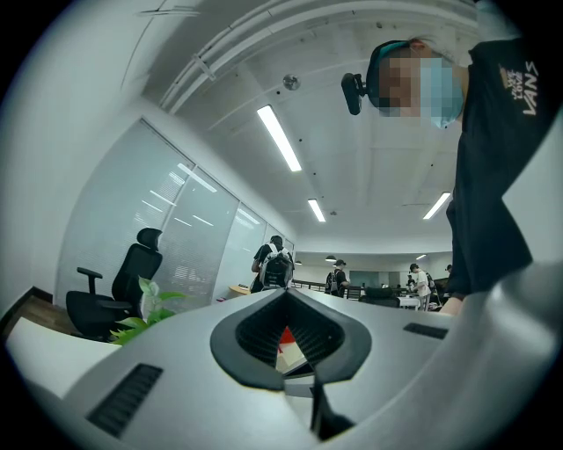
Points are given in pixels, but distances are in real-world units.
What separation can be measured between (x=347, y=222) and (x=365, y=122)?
12.427 feet

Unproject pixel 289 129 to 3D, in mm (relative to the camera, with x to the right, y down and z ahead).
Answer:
(145, -1893, 2367)

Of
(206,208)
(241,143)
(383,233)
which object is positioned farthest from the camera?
(383,233)

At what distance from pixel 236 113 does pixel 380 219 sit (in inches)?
219.90

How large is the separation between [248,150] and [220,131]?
80.0 centimetres

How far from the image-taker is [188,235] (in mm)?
1701

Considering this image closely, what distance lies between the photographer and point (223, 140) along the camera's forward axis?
224.5 centimetres

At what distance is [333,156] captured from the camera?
107.78 inches

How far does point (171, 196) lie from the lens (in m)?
1.478

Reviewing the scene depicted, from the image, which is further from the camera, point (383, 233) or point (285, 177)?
point (383, 233)

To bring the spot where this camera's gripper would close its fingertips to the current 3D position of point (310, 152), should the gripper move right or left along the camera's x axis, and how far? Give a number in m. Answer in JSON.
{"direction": "right", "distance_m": 0.616}

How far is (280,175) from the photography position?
3438 millimetres

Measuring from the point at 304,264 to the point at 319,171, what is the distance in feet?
14.499

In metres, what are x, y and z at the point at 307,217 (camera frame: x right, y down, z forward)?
(0.993, -0.215, 5.263)

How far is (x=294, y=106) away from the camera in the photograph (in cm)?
192.6

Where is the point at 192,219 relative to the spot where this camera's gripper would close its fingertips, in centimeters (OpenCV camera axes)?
(-135.8, -10.7, 165.3)

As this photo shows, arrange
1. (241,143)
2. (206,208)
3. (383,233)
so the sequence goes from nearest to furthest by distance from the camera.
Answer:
1. (206,208)
2. (241,143)
3. (383,233)

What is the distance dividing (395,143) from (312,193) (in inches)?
98.46

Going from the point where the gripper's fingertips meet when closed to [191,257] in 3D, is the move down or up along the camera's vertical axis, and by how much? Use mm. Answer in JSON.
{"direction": "down", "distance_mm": 470}

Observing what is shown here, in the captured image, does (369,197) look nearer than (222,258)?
No

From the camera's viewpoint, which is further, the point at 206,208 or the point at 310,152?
the point at 310,152

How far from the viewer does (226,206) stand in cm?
234.3

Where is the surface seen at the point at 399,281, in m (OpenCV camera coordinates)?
(5.659, 2.855, 4.876)

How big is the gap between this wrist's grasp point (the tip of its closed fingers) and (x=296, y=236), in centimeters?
534.3

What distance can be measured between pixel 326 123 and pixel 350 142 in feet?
2.164

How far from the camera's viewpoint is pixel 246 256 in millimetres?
2757

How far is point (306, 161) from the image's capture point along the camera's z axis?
3024 mm
